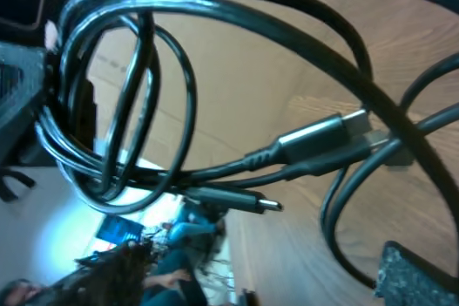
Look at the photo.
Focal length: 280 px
Do I correct left or right to get aligned with the connector @ <227, 196>?

left

Along the tool's pointing axis, how far past the tip is the connector @ <227, 196>? Roughly is fine.

0.01 m

